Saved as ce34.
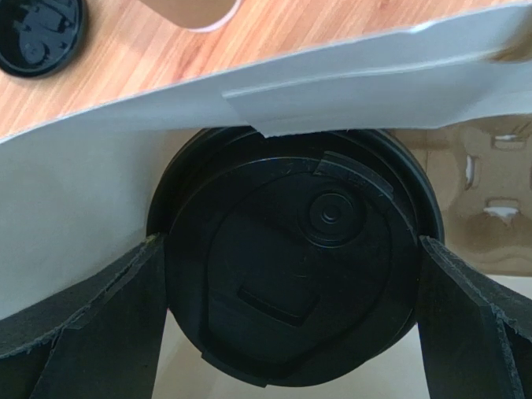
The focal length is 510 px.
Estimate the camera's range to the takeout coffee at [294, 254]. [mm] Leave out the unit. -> 139
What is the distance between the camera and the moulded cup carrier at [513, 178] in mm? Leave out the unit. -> 332
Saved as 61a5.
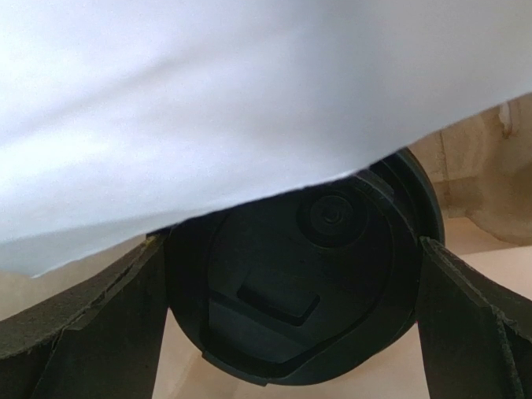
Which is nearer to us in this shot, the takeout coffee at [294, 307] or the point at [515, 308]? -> point at [515, 308]
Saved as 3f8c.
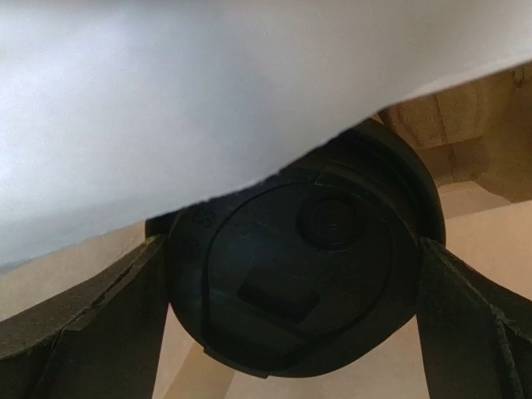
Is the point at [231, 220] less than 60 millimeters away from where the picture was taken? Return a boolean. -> False
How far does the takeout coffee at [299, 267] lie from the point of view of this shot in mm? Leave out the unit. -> 140
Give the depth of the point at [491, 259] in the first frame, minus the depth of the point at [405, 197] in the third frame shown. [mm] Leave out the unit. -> 188
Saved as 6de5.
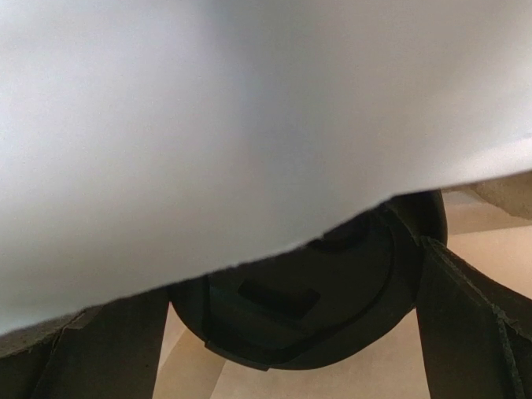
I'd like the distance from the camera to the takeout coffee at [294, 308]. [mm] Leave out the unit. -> 150
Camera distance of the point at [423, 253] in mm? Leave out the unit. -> 137
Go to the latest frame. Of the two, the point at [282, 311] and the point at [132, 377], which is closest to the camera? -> point at [132, 377]
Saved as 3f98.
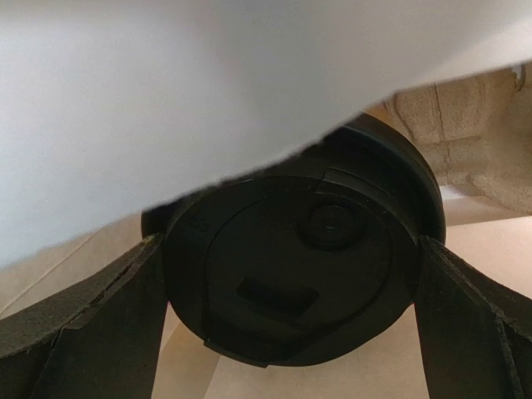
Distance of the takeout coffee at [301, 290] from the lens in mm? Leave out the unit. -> 143
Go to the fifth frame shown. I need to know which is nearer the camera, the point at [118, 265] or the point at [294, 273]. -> point at [118, 265]
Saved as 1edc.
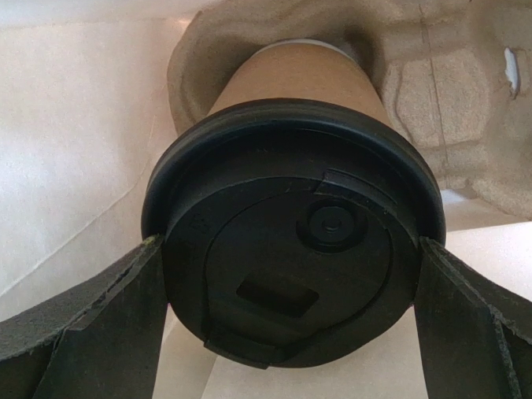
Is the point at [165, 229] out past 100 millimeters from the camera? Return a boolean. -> True
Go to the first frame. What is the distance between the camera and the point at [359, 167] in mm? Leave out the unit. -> 129
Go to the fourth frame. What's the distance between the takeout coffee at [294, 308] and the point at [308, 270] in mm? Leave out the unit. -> 13
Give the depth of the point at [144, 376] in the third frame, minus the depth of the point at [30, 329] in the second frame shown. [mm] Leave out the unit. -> 37
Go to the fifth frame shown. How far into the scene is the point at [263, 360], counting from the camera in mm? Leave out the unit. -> 152
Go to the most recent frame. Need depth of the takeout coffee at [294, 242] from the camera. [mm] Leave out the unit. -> 135
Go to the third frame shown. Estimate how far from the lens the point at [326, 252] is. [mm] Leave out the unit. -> 138
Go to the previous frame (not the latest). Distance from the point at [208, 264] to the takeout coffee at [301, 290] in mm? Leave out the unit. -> 27
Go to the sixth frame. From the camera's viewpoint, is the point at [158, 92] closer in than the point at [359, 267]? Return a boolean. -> False
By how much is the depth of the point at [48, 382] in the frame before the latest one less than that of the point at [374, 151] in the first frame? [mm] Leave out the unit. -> 60
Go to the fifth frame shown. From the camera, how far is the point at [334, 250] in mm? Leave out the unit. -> 137
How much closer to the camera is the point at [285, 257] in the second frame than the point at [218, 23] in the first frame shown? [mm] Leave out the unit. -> 234
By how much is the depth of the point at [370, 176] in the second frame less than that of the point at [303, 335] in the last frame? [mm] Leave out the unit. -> 23
